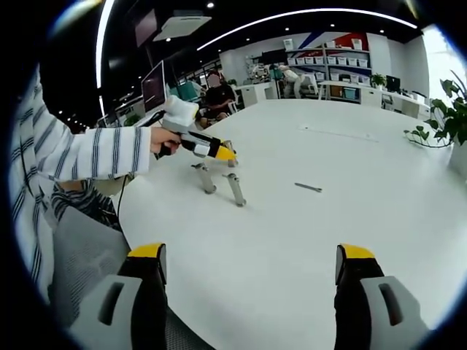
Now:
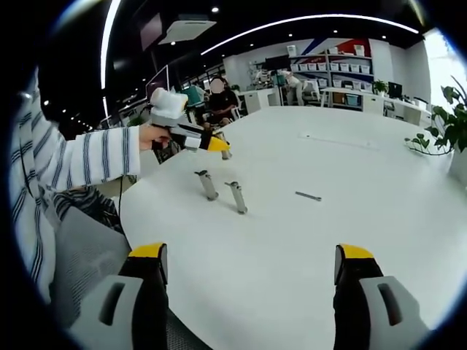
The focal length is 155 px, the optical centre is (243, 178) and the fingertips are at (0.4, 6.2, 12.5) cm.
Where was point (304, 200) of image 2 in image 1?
[304, 192]
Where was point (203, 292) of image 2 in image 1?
[202, 288]
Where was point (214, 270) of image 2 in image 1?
[213, 265]
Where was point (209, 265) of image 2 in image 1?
[208, 260]
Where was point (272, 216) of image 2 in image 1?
[271, 208]
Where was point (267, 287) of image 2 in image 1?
[267, 282]
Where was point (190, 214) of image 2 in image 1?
[188, 209]
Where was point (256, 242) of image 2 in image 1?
[255, 235]
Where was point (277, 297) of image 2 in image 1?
[277, 293]
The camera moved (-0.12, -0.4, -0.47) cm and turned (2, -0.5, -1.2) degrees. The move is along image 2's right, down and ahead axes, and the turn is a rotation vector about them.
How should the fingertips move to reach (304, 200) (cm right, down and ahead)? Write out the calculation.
Same point in image 1: (304, 192)
Lens distortion: small
With the camera's turn undone = (304, 192) rotated by (-2, 0.5, 1.2) degrees = (305, 199)
Shift in x = 305 - 304 = 1 px, too small to triangulate
Depth by eye ≈ 26.6 cm
Right of the camera ≈ 11.2 cm
Down from the camera ≈ 4.1 cm
Offset = (right, down, depth) - fingertips = (11.2, 4.1, 26.6) - (0.4, 6.2, 12.5) = (10.8, -2.1, 14.1) cm
Would closing now pinch that exact spot? no
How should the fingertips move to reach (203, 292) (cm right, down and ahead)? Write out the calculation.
Same point in image 1: (202, 288)
Lens distortion: too large to triangulate
Depth by eye ≈ 16.2 cm
Right of the camera ≈ -5.4 cm
Down from the camera ≈ 15.5 cm
Offset = (right, down, depth) - fingertips = (-5.4, 15.5, 16.2) - (0.4, 6.2, 12.5) = (-5.8, 9.3, 3.7) cm
Would closing now pinch that exact spot? no
